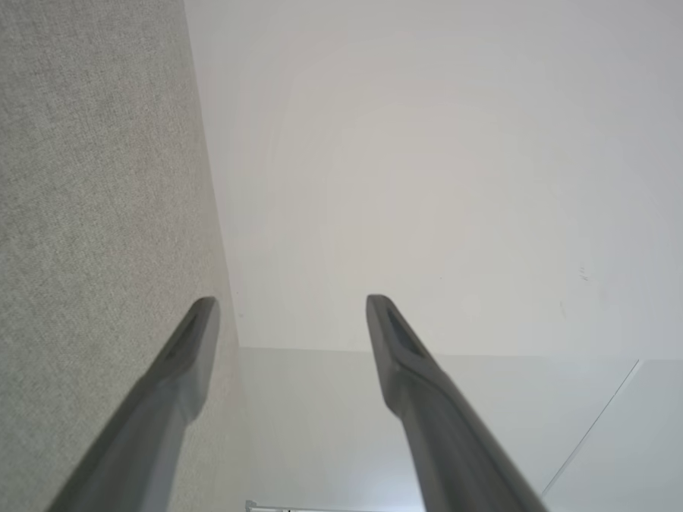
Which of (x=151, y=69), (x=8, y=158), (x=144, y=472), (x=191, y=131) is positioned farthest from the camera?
(x=191, y=131)

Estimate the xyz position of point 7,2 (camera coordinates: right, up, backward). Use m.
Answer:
(-0.119, 0.091, -0.112)

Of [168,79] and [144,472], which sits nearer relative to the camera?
[144,472]

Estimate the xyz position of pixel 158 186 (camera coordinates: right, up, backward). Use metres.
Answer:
(-0.118, 0.045, -0.227)

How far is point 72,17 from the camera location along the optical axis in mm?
144

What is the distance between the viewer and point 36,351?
13.5 centimetres

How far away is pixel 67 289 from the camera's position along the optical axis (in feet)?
0.490

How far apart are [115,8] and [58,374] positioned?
186 millimetres

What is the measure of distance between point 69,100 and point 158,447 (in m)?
0.157

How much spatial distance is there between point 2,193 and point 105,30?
0.106 m

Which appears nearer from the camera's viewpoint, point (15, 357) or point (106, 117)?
point (15, 357)

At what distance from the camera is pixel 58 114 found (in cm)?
13.9

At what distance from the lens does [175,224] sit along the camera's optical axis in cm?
25.3

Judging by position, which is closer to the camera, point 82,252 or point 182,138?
point 82,252

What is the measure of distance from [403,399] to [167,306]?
210mm

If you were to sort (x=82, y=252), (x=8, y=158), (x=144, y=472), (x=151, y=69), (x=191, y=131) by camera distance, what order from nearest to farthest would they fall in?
1. (x=144, y=472)
2. (x=8, y=158)
3. (x=82, y=252)
4. (x=151, y=69)
5. (x=191, y=131)

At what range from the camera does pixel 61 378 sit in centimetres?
14.8

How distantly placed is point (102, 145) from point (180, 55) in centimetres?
14.2

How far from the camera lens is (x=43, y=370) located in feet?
0.456

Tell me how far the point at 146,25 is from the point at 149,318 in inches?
7.18

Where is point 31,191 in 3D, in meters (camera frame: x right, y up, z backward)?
(-0.120, 0.025, -0.128)

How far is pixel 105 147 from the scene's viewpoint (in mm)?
171

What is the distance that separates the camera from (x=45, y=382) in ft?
0.460
